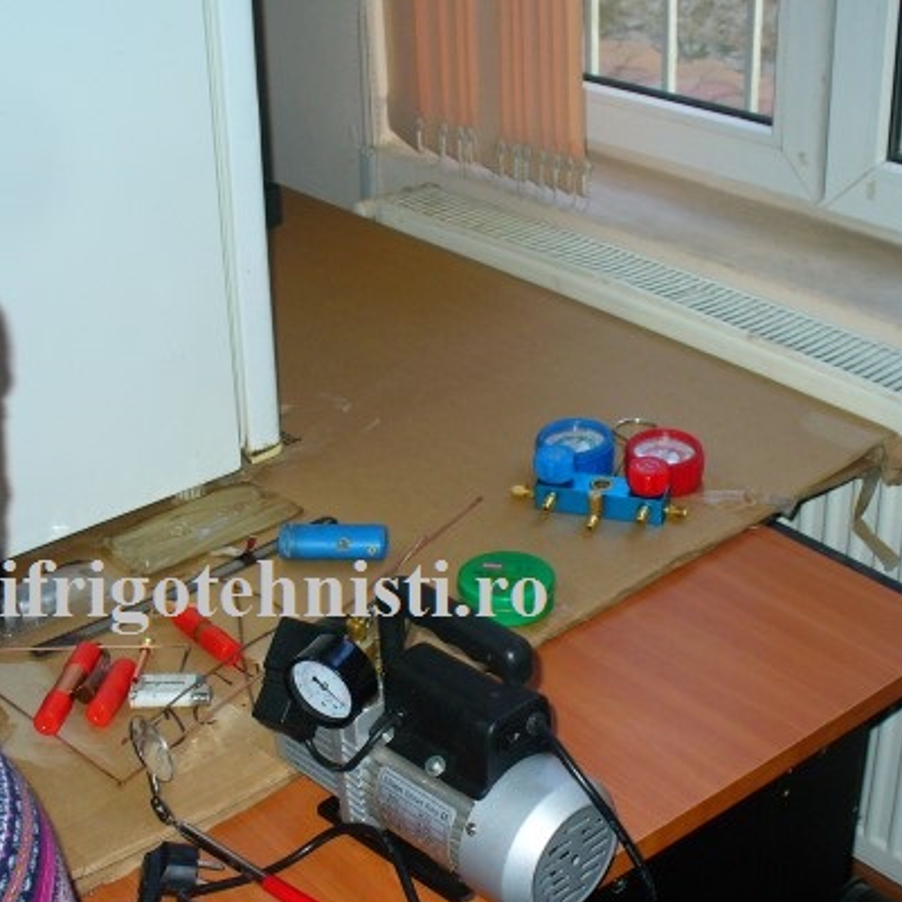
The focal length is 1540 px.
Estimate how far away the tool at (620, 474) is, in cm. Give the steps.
Edge pixels: (513, 487), (699, 492)
True size parallel to the image plane ≈ 17.9 cm
Apparent size = √((699 - 513)² + (492 - 487)²) = 186 px
Distance = focal length × true size / apparent size = 1540 × 17.9 / 186 = 148.2 cm
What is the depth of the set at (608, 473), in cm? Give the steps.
Edge pixels: (514, 486), (696, 493)
True size parallel to the image plane ≈ 17.6 cm
Apparent size = √((696 - 514)² + (493 - 486)²) = 182 px
Distance = focal length × true size / apparent size = 1540 × 17.6 / 182 = 148.9 cm
